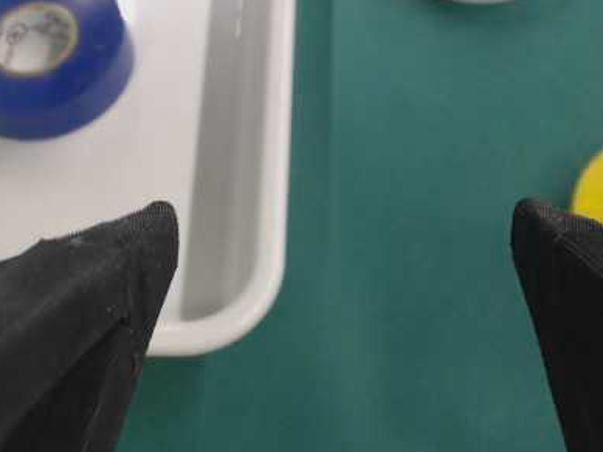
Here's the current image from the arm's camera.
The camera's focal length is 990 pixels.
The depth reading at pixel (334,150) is 395 millimetres.
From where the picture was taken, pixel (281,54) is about 367 millimetres away.
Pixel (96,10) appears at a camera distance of 408 millimetres.
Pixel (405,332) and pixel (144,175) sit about 122 millimetres from each other.
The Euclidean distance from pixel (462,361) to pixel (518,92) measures 119 millimetres.
